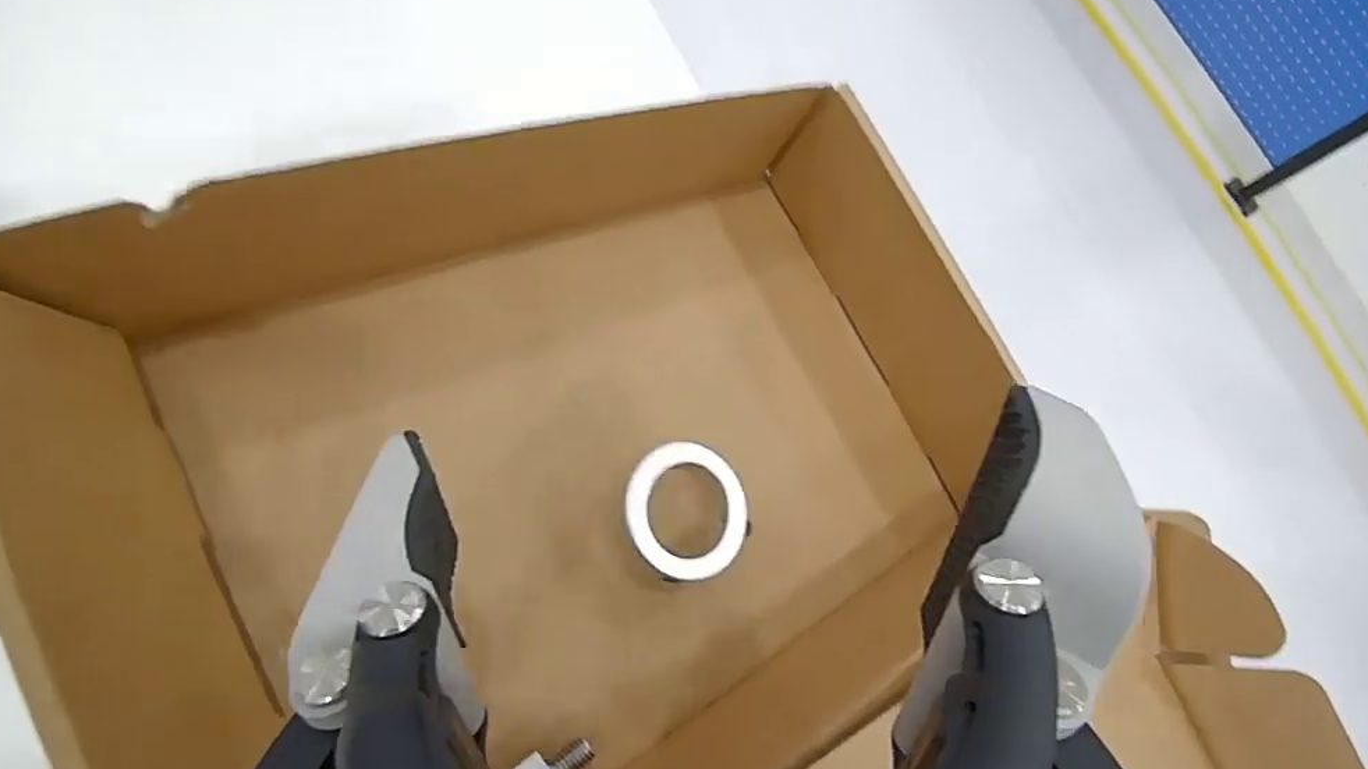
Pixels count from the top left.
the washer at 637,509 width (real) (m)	0.05
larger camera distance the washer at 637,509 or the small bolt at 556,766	washer
